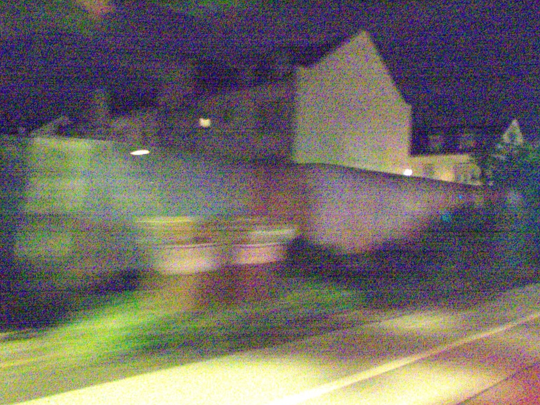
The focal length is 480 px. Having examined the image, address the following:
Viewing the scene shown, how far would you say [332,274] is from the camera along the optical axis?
667cm

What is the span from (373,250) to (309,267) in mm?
1783

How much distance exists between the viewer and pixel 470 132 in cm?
4056

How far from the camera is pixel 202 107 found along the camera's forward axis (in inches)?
1076

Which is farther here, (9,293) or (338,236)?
(338,236)

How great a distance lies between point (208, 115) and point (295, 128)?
22.9 feet

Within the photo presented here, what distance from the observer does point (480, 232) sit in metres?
8.95

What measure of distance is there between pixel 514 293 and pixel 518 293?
0.16ft

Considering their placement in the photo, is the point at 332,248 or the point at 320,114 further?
the point at 320,114

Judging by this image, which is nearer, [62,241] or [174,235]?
[174,235]

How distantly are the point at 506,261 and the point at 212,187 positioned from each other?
6.31m

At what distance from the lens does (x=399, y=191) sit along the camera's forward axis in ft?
28.1

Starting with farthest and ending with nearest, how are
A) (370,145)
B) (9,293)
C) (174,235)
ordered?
(370,145)
(9,293)
(174,235)

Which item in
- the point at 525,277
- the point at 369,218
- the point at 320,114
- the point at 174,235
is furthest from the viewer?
the point at 320,114

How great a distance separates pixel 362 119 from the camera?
25.4 m

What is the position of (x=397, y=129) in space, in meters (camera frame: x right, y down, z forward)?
(7.37, -4.05, 27.86)

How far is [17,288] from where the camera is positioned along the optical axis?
6108mm

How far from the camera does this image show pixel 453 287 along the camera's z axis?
24.8 ft

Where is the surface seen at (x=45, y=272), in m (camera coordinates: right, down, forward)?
(-2.69, 0.81, 5.70)

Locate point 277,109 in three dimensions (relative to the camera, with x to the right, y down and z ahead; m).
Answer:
(0.37, -4.32, 23.14)

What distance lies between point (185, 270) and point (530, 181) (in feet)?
30.6

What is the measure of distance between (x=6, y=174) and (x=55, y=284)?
2116 mm

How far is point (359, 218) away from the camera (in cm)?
774
